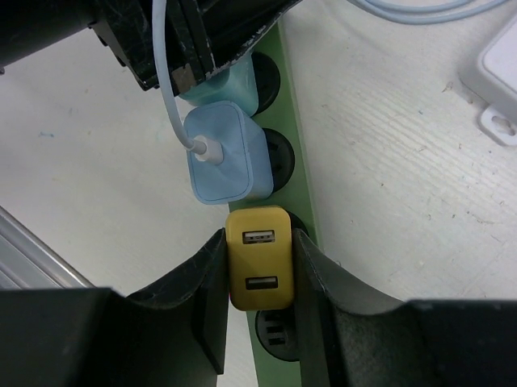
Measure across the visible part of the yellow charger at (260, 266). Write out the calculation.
Actual size ≈ 4.0 cm
Edges: (256, 207), (264, 310)
Size in pixels = √((264 − 256)² + (310 − 207)²) = 103 px
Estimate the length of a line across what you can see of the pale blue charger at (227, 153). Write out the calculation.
Actual size ≈ 4.4 cm
Edges: (219, 101), (235, 200)
Size in pixels = √((235 − 219)² + (200 − 101)²) = 100 px
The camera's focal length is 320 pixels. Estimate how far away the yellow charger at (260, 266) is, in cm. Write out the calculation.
Depth = focal length × actual size ÷ size in pixels = 320 × 4.0 ÷ 103 = 12.4 cm
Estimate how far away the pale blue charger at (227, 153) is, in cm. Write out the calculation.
Depth = focal length × actual size ÷ size in pixels = 320 × 4.4 ÷ 100 = 14.1 cm
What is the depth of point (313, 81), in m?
0.20
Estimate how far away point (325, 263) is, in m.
0.10
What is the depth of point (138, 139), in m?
0.24
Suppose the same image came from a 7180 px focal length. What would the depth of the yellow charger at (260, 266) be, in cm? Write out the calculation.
Depth = focal length × actual size ÷ size in pixels = 7180 × 4.0 ÷ 103 = 278.8 cm
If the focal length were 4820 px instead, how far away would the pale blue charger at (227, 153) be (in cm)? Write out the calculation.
Depth = focal length × actual size ÷ size in pixels = 4820 × 4.4 ÷ 100 = 212.1 cm
